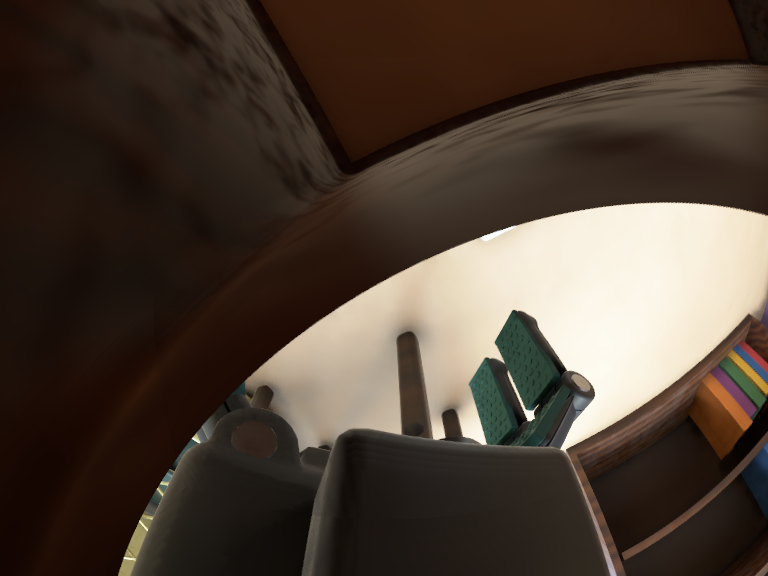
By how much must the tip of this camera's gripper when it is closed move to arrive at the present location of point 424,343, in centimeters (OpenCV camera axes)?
(6.2, 6.9, 30.7)

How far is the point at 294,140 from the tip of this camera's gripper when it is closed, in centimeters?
15.5

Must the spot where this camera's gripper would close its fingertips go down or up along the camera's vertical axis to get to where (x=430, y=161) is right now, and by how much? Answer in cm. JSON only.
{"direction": "up", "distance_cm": 5.2}

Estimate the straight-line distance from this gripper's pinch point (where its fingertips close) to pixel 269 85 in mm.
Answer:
208

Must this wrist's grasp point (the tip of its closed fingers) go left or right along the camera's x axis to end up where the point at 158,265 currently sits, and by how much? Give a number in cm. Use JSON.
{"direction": "left", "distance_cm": 5.0}

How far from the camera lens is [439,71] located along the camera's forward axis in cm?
27.6

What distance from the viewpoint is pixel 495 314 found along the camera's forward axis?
420mm

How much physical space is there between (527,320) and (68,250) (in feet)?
0.500

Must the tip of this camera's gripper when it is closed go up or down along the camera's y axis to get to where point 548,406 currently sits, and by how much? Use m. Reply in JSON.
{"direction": "down", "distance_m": 0.022}

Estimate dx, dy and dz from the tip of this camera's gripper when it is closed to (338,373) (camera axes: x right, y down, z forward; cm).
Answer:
(-7.5, 12.5, 33.5)

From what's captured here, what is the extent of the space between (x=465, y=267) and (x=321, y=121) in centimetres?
26.2

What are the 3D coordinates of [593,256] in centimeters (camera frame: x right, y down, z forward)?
(32.6, -4.9, 37.6)

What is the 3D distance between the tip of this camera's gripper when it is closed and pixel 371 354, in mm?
328

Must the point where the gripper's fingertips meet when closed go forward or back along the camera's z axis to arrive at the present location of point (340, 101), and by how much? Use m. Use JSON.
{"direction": "forward", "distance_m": 0.159}

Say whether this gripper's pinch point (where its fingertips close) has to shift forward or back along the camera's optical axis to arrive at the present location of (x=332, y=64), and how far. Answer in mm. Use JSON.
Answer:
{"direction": "forward", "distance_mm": 137}

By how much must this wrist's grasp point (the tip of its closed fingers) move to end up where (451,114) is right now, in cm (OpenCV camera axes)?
(8.0, -22.1, 16.5)

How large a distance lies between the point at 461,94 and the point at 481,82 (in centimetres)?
3.2

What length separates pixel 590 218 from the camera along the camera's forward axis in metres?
0.350

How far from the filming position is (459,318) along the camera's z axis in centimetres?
42.2

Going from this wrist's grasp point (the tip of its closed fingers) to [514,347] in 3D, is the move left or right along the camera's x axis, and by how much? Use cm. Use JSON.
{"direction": "right", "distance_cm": 5.8}
